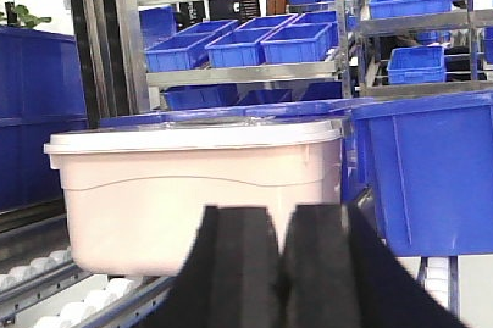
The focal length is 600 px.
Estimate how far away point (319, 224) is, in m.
0.110
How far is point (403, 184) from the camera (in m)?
0.645
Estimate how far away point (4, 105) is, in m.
1.013
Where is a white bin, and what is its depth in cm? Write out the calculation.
Position in the image: (190, 188)
Edges: (67, 210), (341, 178)
Apparent size = √((341 - 67)² + (210 - 178)²) = 276 px
Physical size ≈ 29.1 cm
Distance from the camera = focal length × physical size / apparent size = 600 × 29.1 / 276 = 63.3 cm
